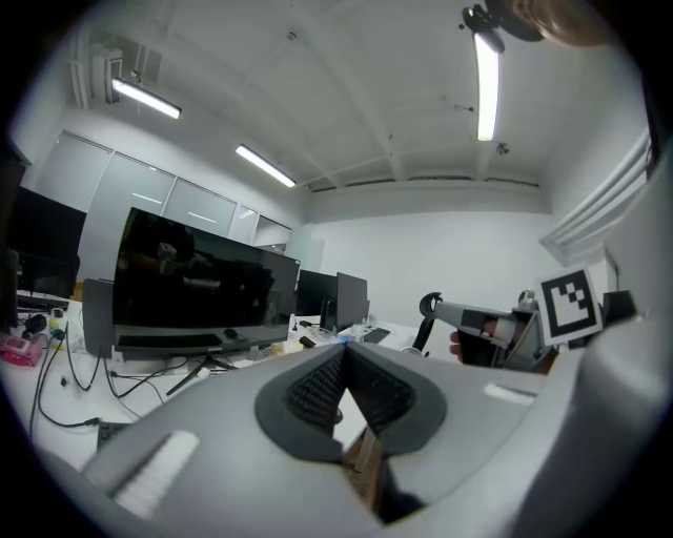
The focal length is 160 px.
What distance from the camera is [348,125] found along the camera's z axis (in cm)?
198.2

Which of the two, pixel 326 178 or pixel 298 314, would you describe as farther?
pixel 326 178

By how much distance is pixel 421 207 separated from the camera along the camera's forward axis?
2557 mm

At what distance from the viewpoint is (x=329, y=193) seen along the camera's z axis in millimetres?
3768

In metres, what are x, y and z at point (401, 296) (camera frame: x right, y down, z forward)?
(0.989, 0.480, 2.402)

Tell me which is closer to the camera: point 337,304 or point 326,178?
point 337,304

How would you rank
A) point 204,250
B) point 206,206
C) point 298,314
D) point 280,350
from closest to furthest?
point 204,250, point 280,350, point 298,314, point 206,206

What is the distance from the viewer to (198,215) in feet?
6.574

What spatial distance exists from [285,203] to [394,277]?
290.3 cm

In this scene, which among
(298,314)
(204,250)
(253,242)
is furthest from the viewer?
(253,242)

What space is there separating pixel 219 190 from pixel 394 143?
3074 mm

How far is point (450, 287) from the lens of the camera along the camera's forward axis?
2060 mm

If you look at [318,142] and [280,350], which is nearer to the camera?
[280,350]

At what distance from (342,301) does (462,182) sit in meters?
3.000

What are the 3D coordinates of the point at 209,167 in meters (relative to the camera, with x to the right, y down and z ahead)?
(-2.211, -1.703, 1.989)

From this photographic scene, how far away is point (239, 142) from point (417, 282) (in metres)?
4.122

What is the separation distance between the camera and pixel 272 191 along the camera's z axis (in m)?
3.148

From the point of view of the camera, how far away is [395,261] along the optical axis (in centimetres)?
257.0

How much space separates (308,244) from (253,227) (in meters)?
1.184

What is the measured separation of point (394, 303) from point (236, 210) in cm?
324.5

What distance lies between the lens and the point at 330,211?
11.756ft

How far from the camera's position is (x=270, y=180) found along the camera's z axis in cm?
305.5

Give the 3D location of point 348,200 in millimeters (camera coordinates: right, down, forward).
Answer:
(215, -1517, 3422)
